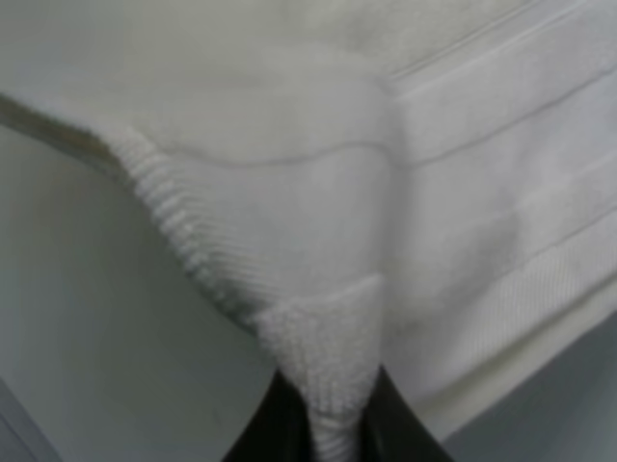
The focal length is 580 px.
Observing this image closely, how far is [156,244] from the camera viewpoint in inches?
9.81

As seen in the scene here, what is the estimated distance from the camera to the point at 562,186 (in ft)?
0.796

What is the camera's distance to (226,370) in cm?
24.8

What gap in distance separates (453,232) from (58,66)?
0.576ft

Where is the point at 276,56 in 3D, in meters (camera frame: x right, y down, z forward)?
(-0.013, -0.075, 0.246)

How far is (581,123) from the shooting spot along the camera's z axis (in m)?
0.245

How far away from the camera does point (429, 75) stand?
0.242m

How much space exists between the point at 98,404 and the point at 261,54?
0.164 m

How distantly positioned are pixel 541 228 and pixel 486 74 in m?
0.067

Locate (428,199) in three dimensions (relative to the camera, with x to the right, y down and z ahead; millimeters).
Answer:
(50, -14, 236)

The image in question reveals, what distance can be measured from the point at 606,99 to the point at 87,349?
0.800ft

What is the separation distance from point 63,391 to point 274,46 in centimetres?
17.2

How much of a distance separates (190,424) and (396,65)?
0.574 feet

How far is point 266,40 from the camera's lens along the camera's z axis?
24.7 centimetres

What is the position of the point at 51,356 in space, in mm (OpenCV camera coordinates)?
(-109, 52, 250)

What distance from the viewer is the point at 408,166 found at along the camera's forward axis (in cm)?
23.7

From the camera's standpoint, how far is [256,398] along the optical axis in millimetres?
248

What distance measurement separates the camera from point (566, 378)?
0.246 m
